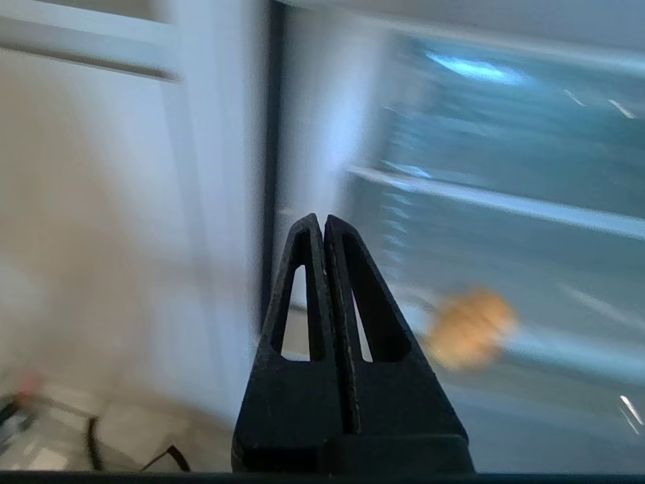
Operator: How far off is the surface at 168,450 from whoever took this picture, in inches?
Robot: The depth is 46.2 in.
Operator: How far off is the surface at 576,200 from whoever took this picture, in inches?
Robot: The depth is 18.4 in.
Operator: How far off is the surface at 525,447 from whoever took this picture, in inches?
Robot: The depth is 31.1 in.
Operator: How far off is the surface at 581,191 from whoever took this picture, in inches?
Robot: The depth is 18.1 in.
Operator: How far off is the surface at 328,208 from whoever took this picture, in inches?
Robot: The depth is 19.0 in.
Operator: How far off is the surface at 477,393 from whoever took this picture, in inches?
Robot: The depth is 25.5 in.
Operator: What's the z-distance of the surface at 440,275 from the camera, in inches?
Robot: That's 21.3 in.
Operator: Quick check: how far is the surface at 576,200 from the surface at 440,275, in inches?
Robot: 6.4 in
